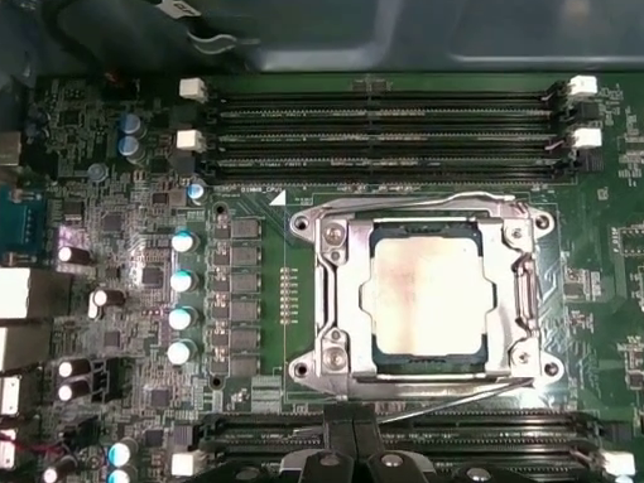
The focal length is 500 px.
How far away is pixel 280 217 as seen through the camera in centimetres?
19.6

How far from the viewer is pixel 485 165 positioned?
197 millimetres

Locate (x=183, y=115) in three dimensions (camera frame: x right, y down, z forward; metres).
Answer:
(-0.051, -0.047, 0.183)

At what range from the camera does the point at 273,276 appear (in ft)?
0.635

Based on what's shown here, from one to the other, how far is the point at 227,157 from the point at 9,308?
0.092 metres

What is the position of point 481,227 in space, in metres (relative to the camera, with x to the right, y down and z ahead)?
(0.060, -0.005, 0.189)

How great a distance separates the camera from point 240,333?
0.185 meters

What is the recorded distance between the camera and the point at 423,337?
0.601ft

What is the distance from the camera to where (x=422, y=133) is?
0.656ft

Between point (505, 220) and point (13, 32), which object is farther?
point (505, 220)

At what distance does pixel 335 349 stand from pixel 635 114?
0.506 ft

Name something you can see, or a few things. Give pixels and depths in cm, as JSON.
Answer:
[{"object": "cpu", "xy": [431, 294], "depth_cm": 18.5}, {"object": "metal-framed socket", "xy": [328, 302], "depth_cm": 18.8}]

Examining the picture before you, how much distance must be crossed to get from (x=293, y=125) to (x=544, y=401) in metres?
0.142

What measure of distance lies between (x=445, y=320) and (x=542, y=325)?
0.040m

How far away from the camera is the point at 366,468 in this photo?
0.113 meters

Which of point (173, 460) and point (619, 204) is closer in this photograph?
point (173, 460)

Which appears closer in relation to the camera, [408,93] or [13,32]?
[13,32]

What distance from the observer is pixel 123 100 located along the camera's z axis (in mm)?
203
